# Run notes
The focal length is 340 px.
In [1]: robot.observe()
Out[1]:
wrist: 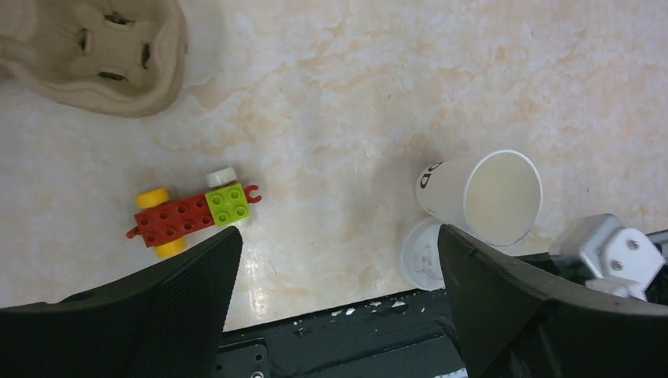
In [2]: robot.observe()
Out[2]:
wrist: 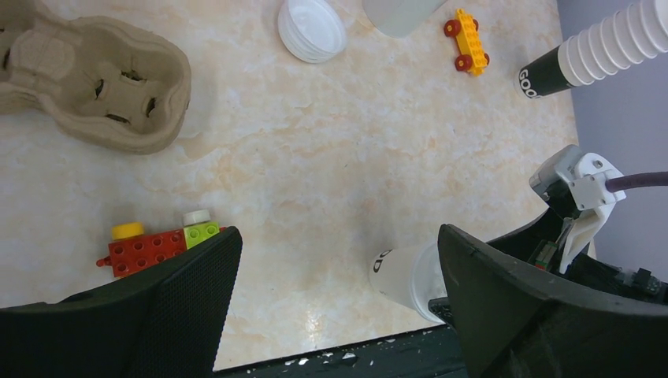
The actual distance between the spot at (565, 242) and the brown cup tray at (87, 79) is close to 408 mm.
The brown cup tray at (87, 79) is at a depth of 297 mm.
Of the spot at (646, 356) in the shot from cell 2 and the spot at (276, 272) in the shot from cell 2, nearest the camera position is the spot at (646, 356) in the shot from cell 2.
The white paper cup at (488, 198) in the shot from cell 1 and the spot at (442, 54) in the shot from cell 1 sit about 177 mm from each other.
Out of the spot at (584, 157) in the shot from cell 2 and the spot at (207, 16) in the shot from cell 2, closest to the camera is the spot at (584, 157) in the shot from cell 2.
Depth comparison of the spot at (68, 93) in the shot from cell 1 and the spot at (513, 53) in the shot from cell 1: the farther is the spot at (513, 53) in the shot from cell 1.
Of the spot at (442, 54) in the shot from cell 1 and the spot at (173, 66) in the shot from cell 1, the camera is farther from the spot at (442, 54) in the shot from cell 1.
